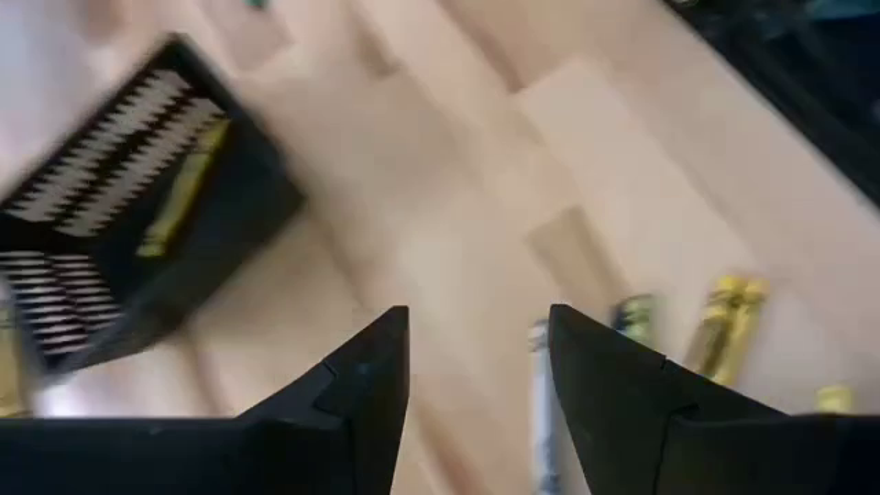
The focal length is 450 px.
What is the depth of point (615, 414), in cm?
7.4
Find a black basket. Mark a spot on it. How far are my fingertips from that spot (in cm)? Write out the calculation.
Where the fingertips would meet: pixel (484, 329), depth ≈ 11.0 cm
Black basket: pixel (131, 222), depth ≈ 27.8 cm
Forward = object depth - fingertip depth = 27.8 - 11.0 = 16.8 cm
Right of the fingertips ≈ -20.6 cm
Down from the fingertips ≈ -3.7 cm
Distance = √(forward² + right² + down²) = √(16.8² + (-20.6)² + (-3.7)²) = 26.8 cm
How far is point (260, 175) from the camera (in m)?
0.265
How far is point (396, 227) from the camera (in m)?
0.242
